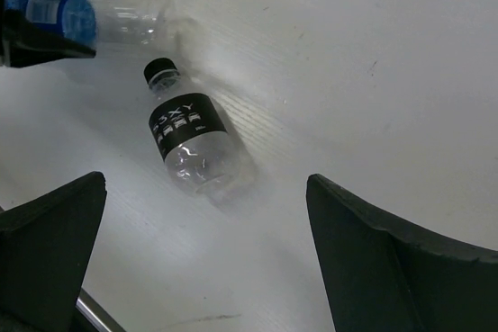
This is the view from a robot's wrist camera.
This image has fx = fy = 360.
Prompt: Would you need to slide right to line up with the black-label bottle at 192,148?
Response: no

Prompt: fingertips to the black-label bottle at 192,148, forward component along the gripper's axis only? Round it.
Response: about 4 in

